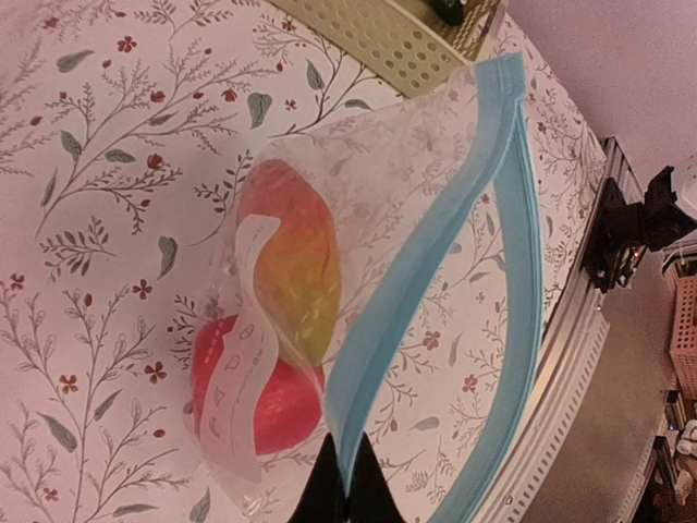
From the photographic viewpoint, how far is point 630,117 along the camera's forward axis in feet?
1.616

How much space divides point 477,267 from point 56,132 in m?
0.371

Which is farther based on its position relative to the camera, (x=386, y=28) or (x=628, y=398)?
(x=628, y=398)

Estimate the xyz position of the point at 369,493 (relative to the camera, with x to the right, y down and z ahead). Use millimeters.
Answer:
(5, 47, 64)

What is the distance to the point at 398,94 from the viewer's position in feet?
1.070

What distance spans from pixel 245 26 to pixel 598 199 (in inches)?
20.54

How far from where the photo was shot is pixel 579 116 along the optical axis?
489 mm

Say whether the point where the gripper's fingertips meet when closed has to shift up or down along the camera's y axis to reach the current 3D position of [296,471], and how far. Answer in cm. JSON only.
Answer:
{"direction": "down", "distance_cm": 10.2}

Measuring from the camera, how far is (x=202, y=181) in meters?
0.242

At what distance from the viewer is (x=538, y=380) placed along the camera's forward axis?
35.4 cm

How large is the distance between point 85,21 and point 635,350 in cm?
82.1

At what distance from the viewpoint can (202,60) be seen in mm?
252

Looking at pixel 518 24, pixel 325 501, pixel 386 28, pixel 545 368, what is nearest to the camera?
pixel 325 501

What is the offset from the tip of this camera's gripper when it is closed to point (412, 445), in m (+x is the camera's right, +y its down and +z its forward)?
(0.056, 0.106, 0.187)

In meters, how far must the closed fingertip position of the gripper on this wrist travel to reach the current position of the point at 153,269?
0.184

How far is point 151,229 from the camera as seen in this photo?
224mm

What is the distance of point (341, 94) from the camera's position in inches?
11.80

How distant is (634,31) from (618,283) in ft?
1.311

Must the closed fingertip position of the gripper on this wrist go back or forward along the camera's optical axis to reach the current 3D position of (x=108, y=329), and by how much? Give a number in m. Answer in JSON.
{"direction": "forward", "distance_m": 0.109}

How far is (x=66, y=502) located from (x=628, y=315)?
71.7 centimetres

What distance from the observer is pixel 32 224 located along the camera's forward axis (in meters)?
0.187

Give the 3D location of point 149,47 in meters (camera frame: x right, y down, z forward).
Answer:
(-0.154, -0.166, 0.235)

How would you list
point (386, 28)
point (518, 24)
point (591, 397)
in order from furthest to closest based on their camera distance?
point (518, 24)
point (591, 397)
point (386, 28)

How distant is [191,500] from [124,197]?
213 millimetres

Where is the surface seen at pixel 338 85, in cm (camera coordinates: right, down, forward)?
(-0.6, -14.8, 30.0)

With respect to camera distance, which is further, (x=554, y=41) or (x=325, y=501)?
(x=554, y=41)

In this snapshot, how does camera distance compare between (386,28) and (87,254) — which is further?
(386,28)
